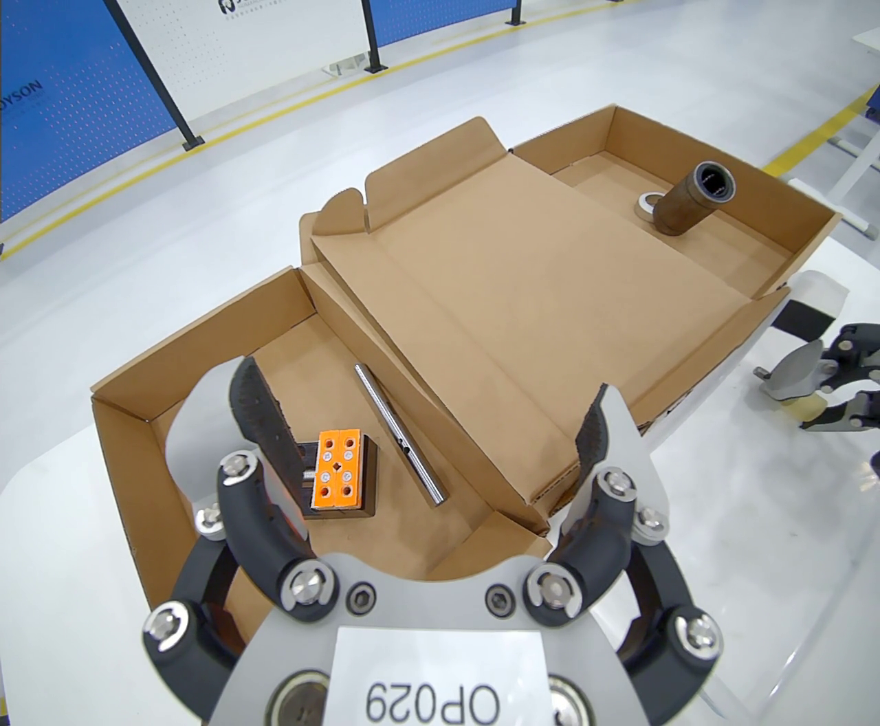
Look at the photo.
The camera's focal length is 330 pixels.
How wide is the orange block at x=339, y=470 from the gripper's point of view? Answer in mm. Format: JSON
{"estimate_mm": 35}
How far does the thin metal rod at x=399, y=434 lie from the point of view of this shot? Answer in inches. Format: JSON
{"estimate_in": 11.3}
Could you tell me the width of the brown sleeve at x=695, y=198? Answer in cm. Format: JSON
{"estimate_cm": 4.9}
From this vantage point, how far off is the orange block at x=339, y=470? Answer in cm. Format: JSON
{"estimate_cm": 23.7}
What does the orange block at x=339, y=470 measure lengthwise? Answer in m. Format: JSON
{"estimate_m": 0.056}
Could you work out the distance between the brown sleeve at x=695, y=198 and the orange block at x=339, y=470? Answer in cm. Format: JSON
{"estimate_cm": 45.1}
